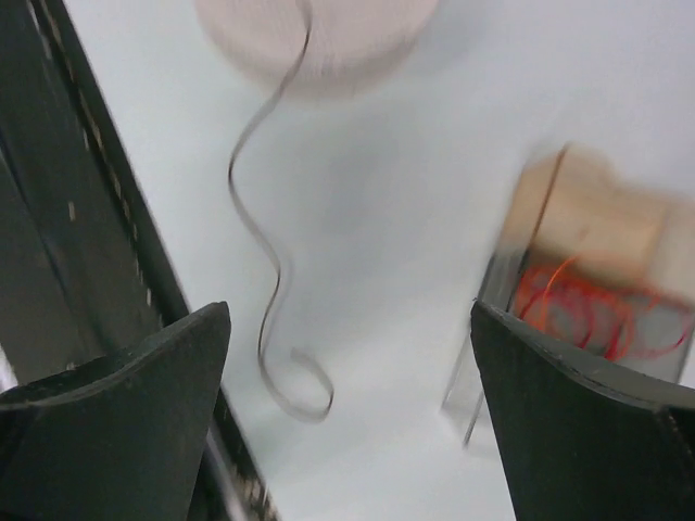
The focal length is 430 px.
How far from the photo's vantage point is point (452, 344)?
0.379 metres

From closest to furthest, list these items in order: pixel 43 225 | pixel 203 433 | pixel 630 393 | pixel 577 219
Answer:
pixel 630 393 < pixel 203 433 < pixel 43 225 < pixel 577 219

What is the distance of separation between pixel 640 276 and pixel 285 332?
33.5 cm

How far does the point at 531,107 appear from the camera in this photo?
0.386 m

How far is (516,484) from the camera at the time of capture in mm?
109

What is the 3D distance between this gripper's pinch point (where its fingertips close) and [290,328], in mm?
222

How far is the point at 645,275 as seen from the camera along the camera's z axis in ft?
1.305

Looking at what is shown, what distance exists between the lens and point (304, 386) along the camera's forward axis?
365mm

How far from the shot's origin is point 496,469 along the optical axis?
38.7cm

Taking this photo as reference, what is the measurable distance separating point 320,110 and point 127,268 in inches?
8.15

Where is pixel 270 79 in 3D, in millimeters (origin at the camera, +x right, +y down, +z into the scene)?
(-67, -151, 347)

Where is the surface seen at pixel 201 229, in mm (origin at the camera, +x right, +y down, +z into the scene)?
(-125, -28, 352)

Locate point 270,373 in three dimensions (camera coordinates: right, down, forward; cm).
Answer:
(-6.9, 9.4, 36.1)

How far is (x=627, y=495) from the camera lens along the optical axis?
6.8 centimetres

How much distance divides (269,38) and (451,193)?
193mm

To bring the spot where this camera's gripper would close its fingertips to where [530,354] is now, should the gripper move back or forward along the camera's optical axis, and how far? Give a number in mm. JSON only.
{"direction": "back", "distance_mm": 51}

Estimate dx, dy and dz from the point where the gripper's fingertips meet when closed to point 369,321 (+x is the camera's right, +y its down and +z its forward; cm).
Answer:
(1.6, 3.4, 22.1)

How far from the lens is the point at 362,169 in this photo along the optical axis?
36.7 centimetres

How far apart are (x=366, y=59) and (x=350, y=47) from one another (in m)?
0.018

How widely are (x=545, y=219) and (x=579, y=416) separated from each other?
345 millimetres

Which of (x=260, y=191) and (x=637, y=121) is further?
(x=637, y=121)

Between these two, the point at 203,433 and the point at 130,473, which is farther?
the point at 203,433

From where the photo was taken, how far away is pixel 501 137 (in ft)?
1.255

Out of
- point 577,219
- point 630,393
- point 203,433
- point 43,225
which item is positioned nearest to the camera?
point 630,393

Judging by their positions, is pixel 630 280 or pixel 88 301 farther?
pixel 630 280

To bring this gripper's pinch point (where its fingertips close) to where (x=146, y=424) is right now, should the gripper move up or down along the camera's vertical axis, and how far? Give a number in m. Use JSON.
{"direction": "down", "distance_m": 0.017}

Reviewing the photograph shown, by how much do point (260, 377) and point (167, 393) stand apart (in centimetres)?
27.1
